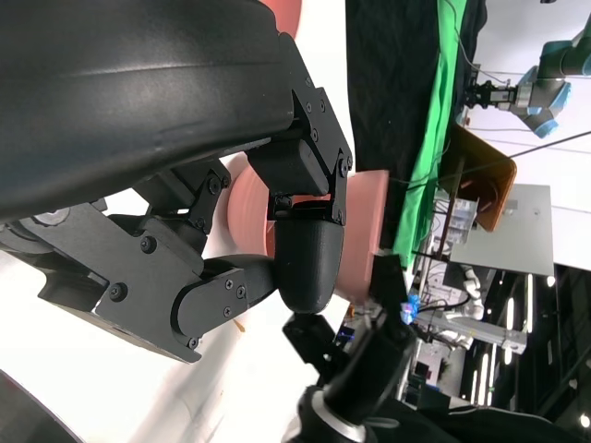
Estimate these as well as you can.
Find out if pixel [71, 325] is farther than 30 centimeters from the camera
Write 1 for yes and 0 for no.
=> 0
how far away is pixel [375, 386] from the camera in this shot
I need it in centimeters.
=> 25.9
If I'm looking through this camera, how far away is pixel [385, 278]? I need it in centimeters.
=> 27.1
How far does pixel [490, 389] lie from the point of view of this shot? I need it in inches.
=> 166.5
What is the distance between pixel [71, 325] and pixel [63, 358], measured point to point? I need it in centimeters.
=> 2.0
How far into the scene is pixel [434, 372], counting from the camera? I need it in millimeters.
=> 4366
